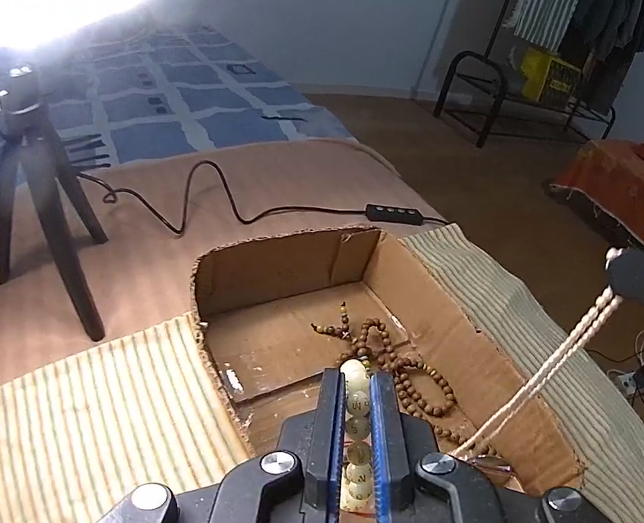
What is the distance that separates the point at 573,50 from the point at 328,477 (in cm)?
250.3

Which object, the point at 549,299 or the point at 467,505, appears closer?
the point at 467,505

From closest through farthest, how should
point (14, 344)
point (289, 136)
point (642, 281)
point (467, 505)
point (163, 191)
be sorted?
point (467, 505), point (642, 281), point (14, 344), point (163, 191), point (289, 136)

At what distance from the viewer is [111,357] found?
0.266m

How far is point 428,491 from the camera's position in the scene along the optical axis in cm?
7.1

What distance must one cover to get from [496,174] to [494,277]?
49.40 inches

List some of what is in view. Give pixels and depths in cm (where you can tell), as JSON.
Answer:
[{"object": "switch", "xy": [393, 214], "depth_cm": 47.4}, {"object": "striped cloth", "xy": [52, 458], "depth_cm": 19.9}, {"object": "tripod", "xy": [32, 177], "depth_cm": 22.4}, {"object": "cardboard box", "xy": [481, 343], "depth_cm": 27.4}, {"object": "thin cream bead necklace", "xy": [547, 371]}]

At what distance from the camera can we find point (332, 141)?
24.01 inches

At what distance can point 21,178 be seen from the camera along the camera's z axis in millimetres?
422

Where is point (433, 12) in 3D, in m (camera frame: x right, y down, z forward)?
(0.517, -1.230, 1.704)

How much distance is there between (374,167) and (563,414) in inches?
16.14

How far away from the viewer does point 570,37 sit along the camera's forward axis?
1.718m

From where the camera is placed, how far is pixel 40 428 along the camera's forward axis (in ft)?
0.691

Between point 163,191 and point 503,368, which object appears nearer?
point 503,368

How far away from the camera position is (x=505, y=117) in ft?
6.996

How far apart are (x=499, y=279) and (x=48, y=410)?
44.0 cm

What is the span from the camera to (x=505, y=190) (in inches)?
55.63

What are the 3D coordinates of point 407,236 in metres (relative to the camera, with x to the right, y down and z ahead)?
(0.093, -0.028, 0.444)
